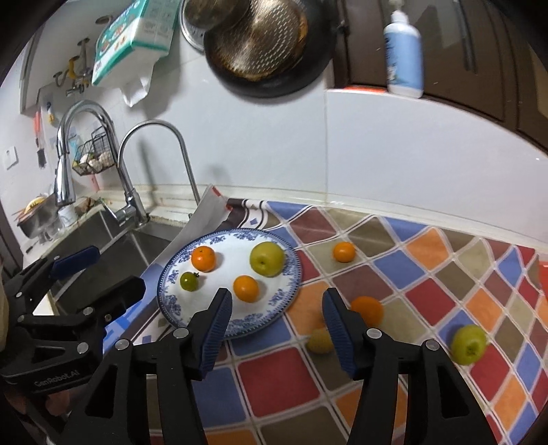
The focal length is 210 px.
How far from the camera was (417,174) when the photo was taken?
0.28 m

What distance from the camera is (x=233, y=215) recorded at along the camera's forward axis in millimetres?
440

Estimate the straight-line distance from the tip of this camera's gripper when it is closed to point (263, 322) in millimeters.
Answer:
120

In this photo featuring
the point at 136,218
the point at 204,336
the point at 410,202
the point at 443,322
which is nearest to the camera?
the point at 204,336

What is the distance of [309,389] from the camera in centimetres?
17.0

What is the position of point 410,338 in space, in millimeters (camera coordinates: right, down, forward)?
(159, 123, 194)

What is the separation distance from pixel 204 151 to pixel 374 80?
371 millimetres

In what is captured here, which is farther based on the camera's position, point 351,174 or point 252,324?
point 351,174

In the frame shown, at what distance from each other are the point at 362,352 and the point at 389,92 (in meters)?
0.36

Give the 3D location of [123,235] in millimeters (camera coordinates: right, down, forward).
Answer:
(-441, 0, 491)

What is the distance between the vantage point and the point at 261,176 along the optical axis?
0.41 m

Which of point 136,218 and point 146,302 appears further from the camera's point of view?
point 136,218

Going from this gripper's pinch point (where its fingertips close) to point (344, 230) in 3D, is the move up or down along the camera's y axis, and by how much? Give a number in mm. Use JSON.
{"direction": "up", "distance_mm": 45}

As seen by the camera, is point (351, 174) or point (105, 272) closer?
point (351, 174)

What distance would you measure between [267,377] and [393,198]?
0.33m

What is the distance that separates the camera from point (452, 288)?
0.23 meters

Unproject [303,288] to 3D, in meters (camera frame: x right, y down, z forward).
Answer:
(0.037, 0.072, 0.279)

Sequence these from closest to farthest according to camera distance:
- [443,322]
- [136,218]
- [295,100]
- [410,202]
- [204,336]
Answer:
1. [204,336]
2. [443,322]
3. [295,100]
4. [410,202]
5. [136,218]

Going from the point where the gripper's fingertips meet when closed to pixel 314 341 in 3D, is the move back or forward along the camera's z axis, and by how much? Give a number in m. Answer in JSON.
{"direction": "forward", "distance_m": 0.070}

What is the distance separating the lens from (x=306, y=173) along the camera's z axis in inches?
14.37

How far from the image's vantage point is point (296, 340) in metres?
0.22

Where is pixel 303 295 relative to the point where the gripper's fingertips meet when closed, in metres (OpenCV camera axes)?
(0.033, 0.043, 0.140)

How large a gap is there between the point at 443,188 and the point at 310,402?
36.5cm

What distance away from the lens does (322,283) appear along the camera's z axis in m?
0.28

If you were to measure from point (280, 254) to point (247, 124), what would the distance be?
24.4cm

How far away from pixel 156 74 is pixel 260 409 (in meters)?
0.64

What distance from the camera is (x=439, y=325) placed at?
195 mm
